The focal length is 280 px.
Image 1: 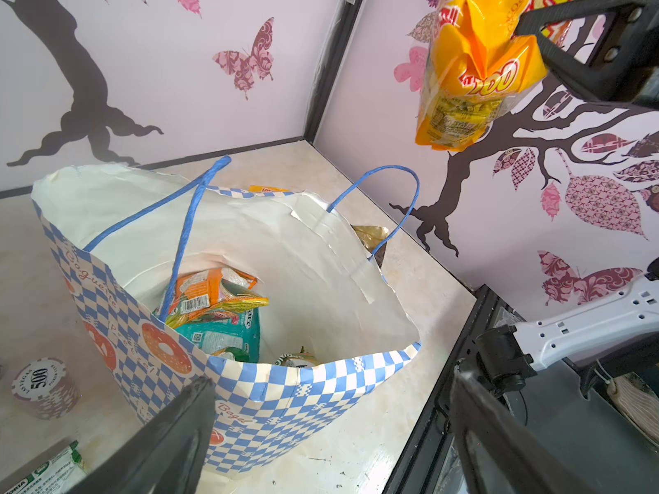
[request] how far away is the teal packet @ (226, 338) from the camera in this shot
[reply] about 41.6 cm
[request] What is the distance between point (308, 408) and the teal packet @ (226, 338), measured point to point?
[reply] about 23.6 cm
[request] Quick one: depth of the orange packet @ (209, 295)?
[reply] about 37.8 cm
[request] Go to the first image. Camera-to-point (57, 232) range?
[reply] about 18.7 cm
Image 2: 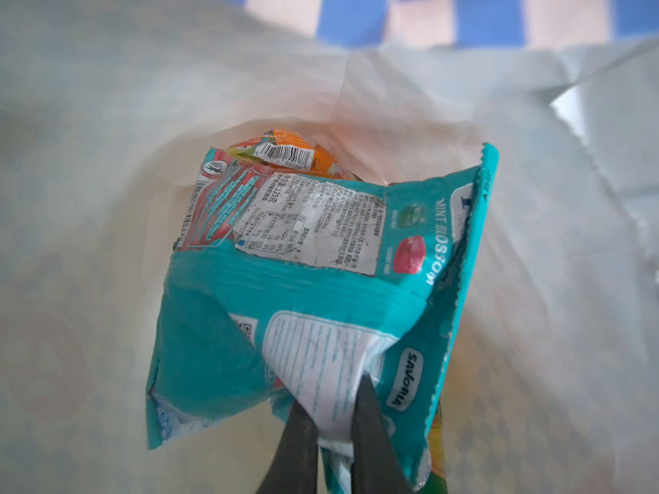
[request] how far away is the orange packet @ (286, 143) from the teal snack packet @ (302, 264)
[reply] about 7.4 cm
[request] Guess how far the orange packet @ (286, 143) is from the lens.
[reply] about 14.4 cm
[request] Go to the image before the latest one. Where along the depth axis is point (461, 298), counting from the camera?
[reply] about 72.0 cm
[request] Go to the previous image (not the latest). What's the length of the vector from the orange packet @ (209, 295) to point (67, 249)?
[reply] about 19.7 cm
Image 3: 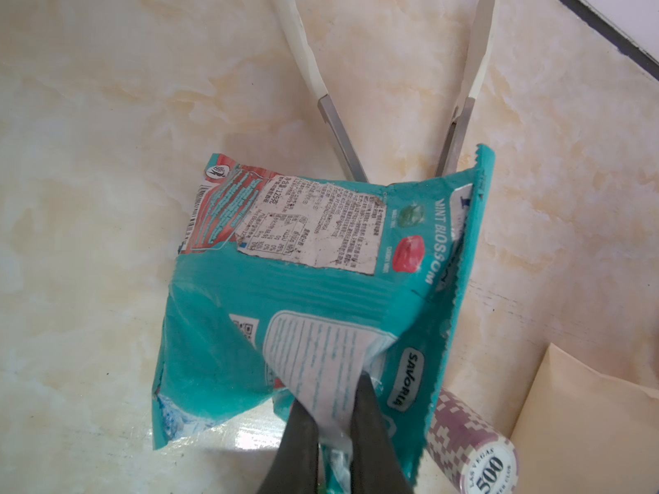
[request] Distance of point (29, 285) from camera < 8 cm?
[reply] no
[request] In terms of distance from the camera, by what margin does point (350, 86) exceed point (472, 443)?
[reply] about 3.6 cm
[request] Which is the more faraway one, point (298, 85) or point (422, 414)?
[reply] point (298, 85)
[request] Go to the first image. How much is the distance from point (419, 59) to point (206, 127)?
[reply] about 56.8 cm
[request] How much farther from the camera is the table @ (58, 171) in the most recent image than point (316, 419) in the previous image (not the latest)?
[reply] 7.7 cm
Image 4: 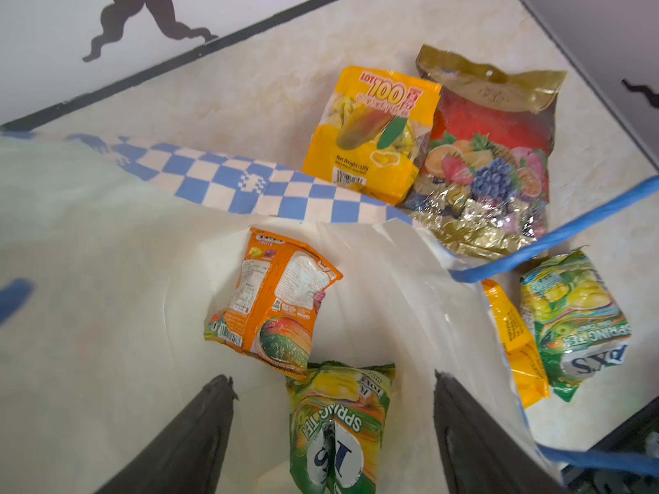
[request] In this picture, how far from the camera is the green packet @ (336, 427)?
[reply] about 24.9 cm
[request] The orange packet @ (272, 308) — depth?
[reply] about 30.7 cm
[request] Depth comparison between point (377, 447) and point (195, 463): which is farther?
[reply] point (377, 447)
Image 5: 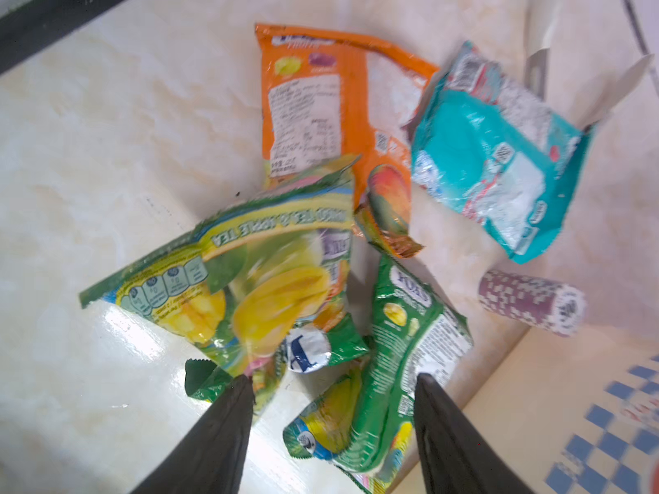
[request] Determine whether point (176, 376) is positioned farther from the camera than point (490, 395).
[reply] no
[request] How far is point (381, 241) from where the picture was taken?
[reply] about 19.2 cm
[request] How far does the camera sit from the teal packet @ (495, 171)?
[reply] about 22.2 cm
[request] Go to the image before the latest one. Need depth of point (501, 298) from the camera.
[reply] about 31.5 cm
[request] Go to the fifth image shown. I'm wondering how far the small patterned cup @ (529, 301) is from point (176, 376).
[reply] about 27.5 cm
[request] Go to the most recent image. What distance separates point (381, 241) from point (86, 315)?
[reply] about 20.0 cm
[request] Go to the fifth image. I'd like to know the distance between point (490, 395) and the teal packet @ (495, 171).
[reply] about 18.7 cm
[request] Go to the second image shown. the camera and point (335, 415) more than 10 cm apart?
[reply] no
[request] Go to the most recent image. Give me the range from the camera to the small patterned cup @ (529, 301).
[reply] about 22.4 cm
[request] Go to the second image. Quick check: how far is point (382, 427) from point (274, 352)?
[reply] about 3.5 cm
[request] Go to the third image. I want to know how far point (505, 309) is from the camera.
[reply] about 23.6 cm
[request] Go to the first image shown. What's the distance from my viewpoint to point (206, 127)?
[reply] about 69.6 cm
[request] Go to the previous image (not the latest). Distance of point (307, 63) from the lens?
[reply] about 43.5 cm
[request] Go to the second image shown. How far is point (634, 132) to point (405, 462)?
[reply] about 11.3 cm
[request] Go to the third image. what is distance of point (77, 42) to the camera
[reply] about 15.0 cm
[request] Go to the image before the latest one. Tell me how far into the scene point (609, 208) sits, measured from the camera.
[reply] about 9.6 cm
